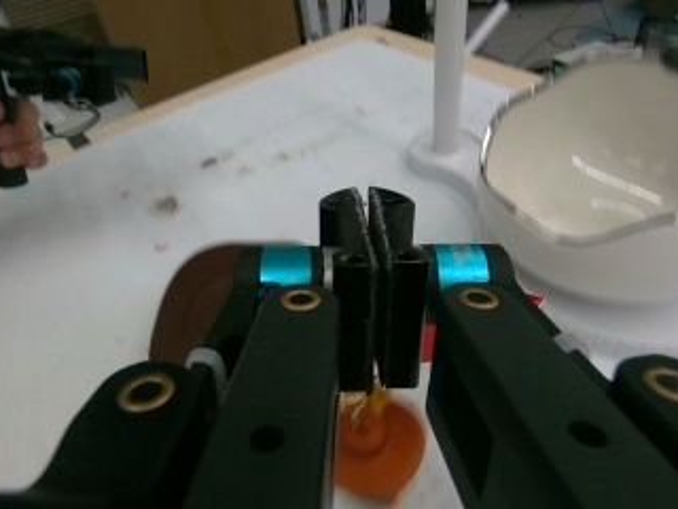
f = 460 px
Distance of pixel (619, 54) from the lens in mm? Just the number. 251
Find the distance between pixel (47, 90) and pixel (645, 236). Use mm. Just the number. 320
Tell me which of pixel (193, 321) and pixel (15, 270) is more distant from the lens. pixel (15, 270)
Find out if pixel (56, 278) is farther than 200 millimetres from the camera yes
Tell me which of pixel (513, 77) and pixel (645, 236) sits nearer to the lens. pixel (645, 236)
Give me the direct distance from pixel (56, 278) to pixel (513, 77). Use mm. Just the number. 475
